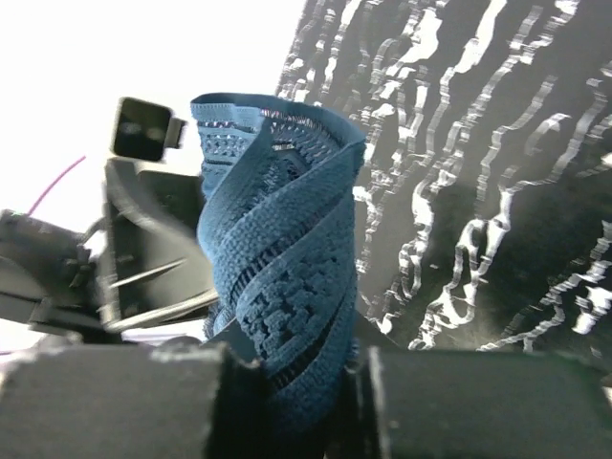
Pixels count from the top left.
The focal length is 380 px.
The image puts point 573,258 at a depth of 20 centimetres.
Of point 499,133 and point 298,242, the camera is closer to point 298,242.
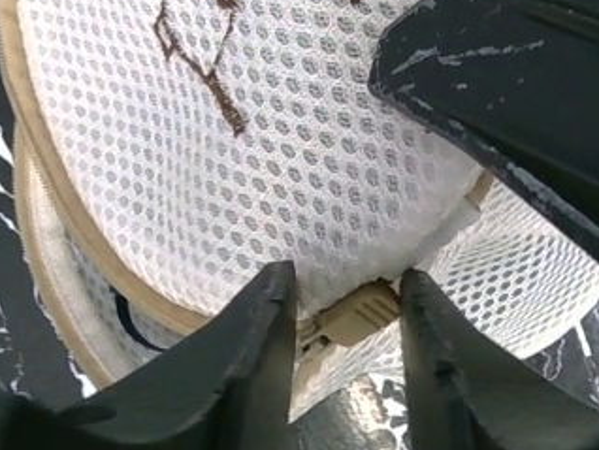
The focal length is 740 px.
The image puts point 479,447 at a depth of 7 centimetres.
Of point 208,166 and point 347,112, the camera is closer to point 347,112.
